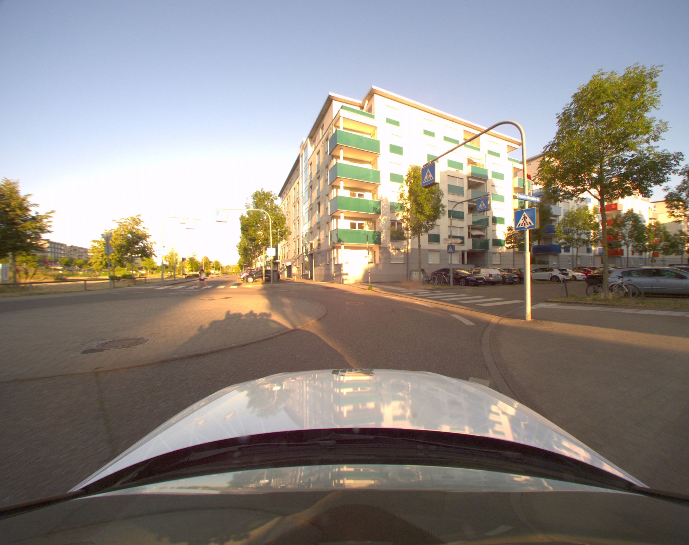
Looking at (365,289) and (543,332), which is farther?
(365,289)

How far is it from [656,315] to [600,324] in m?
2.36

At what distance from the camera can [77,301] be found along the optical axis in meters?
12.5

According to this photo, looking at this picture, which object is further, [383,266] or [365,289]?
[383,266]

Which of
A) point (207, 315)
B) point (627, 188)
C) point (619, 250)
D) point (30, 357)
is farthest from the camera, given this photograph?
point (619, 250)

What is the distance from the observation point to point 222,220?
19.4m

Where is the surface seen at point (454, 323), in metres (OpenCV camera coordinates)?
(3.01, 1.50, 7.38)

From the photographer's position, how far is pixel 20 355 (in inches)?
183

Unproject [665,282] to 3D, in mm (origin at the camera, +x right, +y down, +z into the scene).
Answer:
(14221, 513, 11608)

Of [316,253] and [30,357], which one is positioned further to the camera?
[316,253]

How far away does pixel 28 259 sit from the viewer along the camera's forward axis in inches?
638

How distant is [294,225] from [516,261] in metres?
32.6

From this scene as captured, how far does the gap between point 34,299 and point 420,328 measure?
19913 mm

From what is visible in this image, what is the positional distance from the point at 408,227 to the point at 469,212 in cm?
1562

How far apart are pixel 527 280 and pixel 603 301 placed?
16118 millimetres

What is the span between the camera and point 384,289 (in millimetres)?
18585

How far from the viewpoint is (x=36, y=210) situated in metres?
16.0

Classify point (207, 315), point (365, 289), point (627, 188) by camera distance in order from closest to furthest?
point (207, 315), point (627, 188), point (365, 289)

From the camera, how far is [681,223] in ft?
58.6

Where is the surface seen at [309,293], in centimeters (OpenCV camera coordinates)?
(-270, 146, 1729)

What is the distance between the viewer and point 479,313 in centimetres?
912

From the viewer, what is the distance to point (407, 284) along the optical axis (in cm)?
2201

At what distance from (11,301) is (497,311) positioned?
73.8 feet
